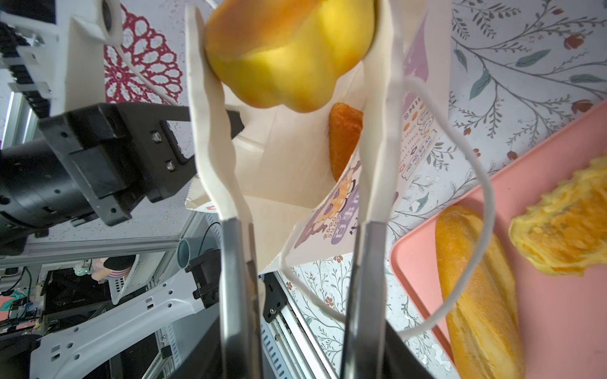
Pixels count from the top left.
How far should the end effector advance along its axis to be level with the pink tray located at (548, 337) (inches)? 2.8 inches
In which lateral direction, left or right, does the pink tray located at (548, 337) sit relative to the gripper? right
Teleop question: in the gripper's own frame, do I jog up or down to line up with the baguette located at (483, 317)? down
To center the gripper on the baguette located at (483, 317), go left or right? right
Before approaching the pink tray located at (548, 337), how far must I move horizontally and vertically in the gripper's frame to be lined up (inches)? 10.7 inches to the right and 6.1 inches down
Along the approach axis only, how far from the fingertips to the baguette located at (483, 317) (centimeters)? 7.7 centimeters
